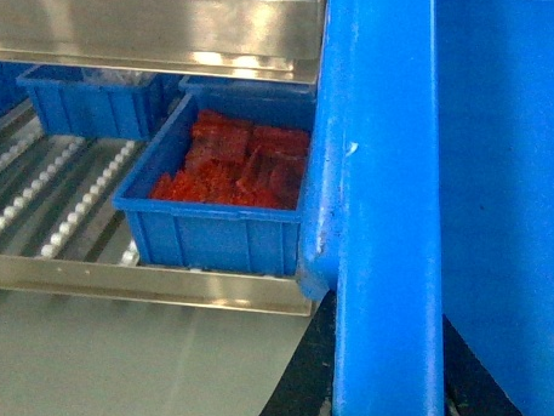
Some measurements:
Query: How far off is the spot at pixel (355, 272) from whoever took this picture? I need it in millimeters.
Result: ~71 mm
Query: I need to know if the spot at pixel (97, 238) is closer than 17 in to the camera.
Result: nope
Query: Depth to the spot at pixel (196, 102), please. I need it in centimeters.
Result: ~122.4 cm
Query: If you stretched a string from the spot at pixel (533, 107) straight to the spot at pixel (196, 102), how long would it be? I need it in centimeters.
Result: ~105.1 cm
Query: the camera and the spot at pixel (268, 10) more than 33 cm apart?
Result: yep
